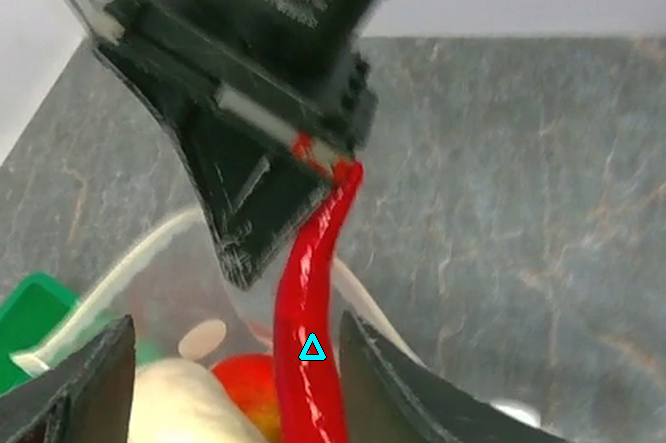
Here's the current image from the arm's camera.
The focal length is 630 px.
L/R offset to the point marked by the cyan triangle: right: 0.028 m
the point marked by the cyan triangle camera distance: 0.237 m
